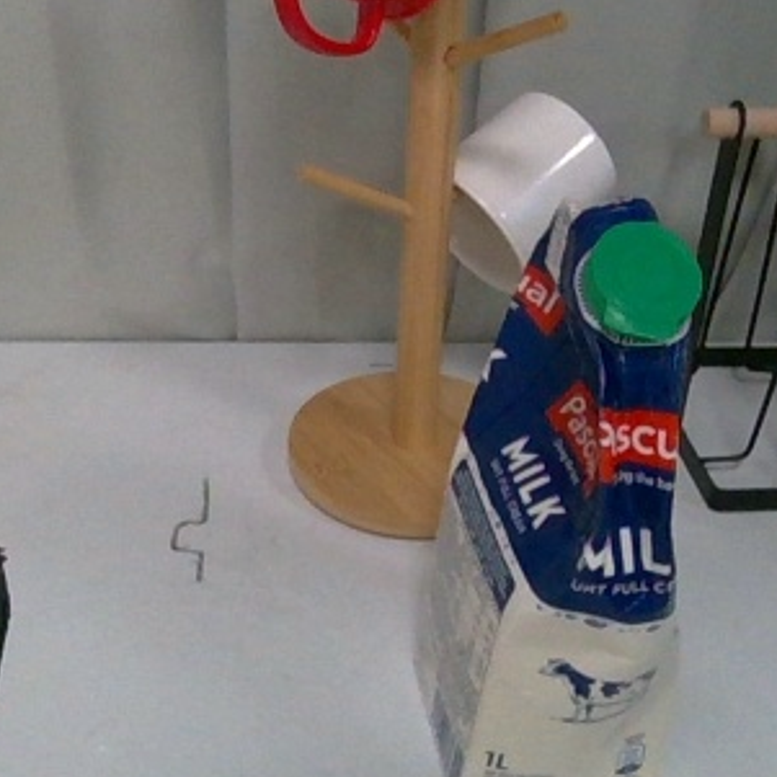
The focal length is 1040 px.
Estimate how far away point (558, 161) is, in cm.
44.2
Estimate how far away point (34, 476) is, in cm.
51.0
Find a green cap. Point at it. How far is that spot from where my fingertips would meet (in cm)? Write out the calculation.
Where the fingertips would meet: at (404, 555), depth ≈ 10.2 cm
Green cap: at (638, 277), depth ≈ 26.4 cm
Forward = object depth − fingertip depth = 26.4 − 10.2 = 16.2 cm
Right of the fingertips ≈ 7.4 cm
Down from the fingertips ≈ -3.7 cm
Total distance = √(forward² + right² + down²) = √(16.2² + 7.4² + (-3.7)²) = 18.2 cm
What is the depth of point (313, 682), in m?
0.403
